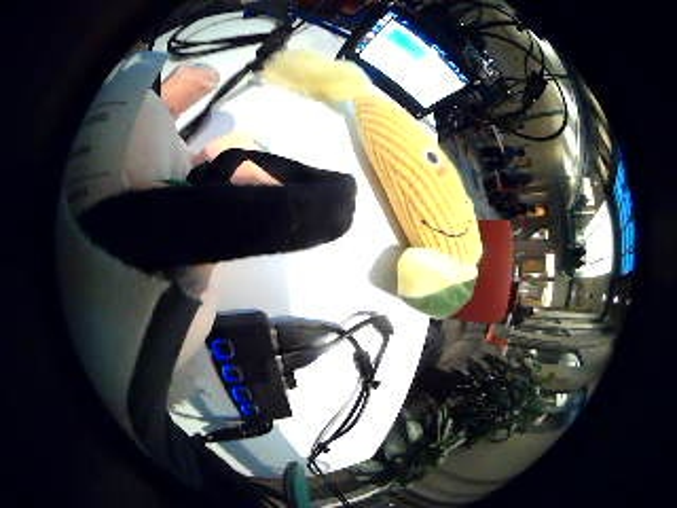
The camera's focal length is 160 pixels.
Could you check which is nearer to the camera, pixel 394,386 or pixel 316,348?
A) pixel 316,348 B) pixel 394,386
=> A) pixel 316,348
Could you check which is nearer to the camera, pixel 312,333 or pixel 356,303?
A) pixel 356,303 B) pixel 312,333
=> B) pixel 312,333
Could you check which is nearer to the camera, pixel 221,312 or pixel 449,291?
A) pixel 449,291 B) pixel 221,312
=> B) pixel 221,312
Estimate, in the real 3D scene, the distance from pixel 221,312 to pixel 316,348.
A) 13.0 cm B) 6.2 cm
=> B) 6.2 cm
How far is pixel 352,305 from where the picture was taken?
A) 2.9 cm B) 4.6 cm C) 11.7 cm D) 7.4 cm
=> C) 11.7 cm
